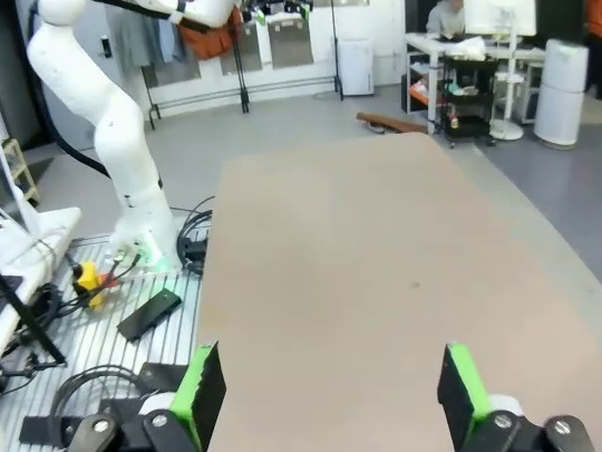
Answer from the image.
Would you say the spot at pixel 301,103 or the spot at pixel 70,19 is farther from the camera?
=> The spot at pixel 301,103
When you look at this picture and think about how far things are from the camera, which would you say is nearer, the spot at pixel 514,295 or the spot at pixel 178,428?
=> The spot at pixel 178,428
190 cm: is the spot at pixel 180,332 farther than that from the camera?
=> No
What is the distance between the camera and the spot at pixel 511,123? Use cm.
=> Approximately 314.2 cm
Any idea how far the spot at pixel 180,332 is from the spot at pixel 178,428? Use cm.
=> Approximately 76.7 cm
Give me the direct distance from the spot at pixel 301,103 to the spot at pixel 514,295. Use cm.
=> Approximately 367.1 cm
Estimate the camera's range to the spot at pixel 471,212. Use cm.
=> Approximately 78.1 cm
